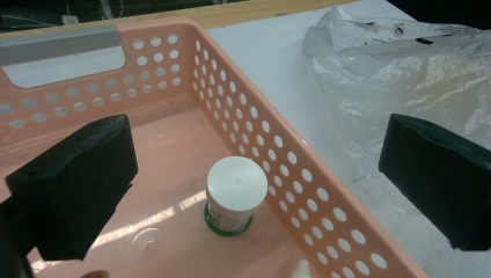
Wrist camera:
will need to grip the white-capped jar at (235, 194), how wide is it
(1) 6 millimetres
(2) 19 millimetres
(3) 10 millimetres
(4) 36 millimetres
(4) 36 millimetres
The white-capped jar at (235, 194) is how far from the camera?
(1) 736 millimetres
(2) 340 millimetres
(3) 73 millimetres
(4) 157 millimetres
(4) 157 millimetres
